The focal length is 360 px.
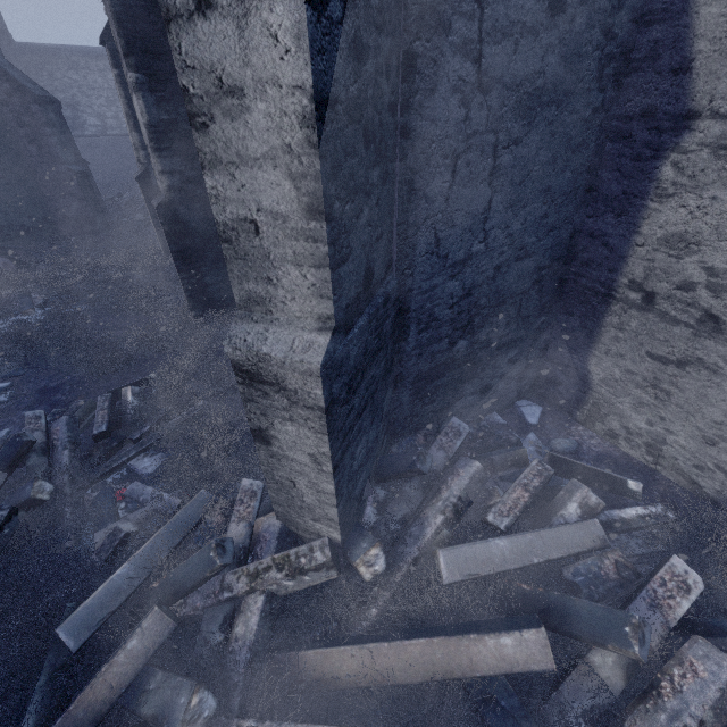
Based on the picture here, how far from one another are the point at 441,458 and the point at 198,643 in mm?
2392

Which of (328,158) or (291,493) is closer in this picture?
(328,158)

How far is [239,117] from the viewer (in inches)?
58.4

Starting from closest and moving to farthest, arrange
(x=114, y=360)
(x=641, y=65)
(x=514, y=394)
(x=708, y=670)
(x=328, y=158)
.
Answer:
(x=328, y=158)
(x=708, y=670)
(x=641, y=65)
(x=514, y=394)
(x=114, y=360)

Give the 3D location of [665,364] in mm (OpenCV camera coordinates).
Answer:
(3003, 6, 3619)

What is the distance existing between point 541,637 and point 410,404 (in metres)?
2.10

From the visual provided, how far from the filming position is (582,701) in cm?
218

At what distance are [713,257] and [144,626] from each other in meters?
5.09

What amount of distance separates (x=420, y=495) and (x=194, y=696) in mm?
2073

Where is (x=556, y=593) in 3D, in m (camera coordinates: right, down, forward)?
(1.30, 1.55, 2.46)

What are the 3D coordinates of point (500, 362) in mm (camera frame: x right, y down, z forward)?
(1614, -7, 4285)

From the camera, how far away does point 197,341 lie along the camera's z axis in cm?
622

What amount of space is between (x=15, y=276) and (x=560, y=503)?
11.5 metres

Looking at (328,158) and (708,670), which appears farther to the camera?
(708,670)

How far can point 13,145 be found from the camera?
10438 millimetres

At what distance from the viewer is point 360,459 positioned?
9.19ft

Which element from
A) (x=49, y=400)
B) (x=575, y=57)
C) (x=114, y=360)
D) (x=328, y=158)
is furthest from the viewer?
(x=114, y=360)

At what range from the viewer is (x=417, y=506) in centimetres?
329

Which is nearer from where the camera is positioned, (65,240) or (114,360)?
(114,360)

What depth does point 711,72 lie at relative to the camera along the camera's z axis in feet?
8.99

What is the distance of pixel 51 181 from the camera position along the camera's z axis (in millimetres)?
11094

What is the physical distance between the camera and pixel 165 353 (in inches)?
238

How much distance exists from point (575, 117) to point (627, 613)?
3.71m
